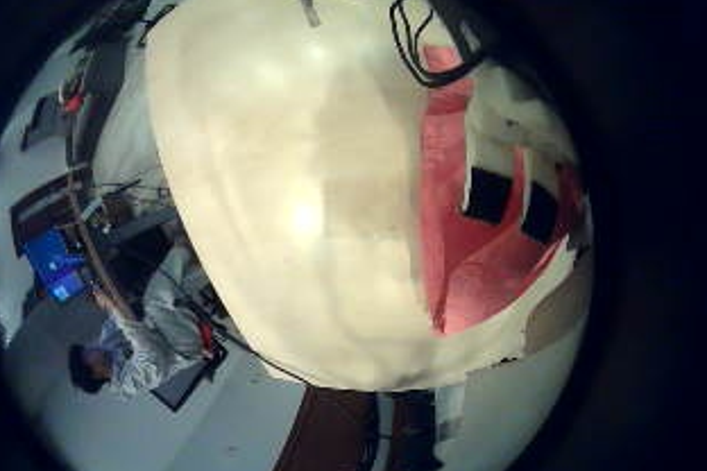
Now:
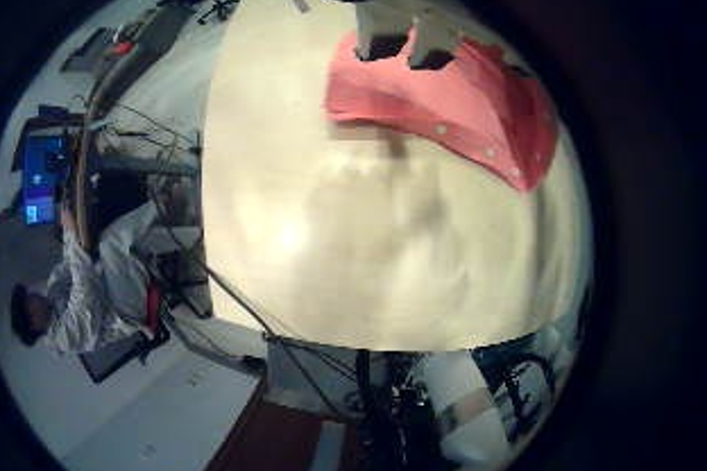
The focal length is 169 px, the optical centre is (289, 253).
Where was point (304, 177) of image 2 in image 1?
[316, 323]
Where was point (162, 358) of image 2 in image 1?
[223, 366]
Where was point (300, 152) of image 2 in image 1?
[307, 306]
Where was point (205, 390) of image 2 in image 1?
[267, 386]
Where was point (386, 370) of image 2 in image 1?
hidden
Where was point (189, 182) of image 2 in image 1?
hidden
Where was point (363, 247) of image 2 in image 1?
[372, 358]
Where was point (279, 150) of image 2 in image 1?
[287, 303]
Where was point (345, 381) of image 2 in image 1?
hidden
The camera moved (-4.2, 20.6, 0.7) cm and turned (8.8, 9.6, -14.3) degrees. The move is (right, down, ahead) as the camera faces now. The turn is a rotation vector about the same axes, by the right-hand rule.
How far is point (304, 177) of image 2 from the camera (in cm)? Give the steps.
Same point in image 1: (316, 323)
Lens distortion: small
With the camera's turn undone = (316, 323) rotated by (-8.8, -9.6, 14.3) degrees = (266, 357)
Shift in y = 357 − 177 = 180 px
Pixels from centre = 357 − 253 = 104 px
Depth = (focal length × move down − pixels from centre × move ahead) ÷ shift = (169 × 20.6 − 104 × 0.7) ÷ 180 = (3481.4 − 72.8) ÷ 180 = 3408.6 ÷ 180 = 18.9 cm
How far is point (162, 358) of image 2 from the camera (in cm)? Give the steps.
Same point in image 1: (223, 366)
Lens distortion: too large to triangulate
Estimated depth ≈ 133.2 cm
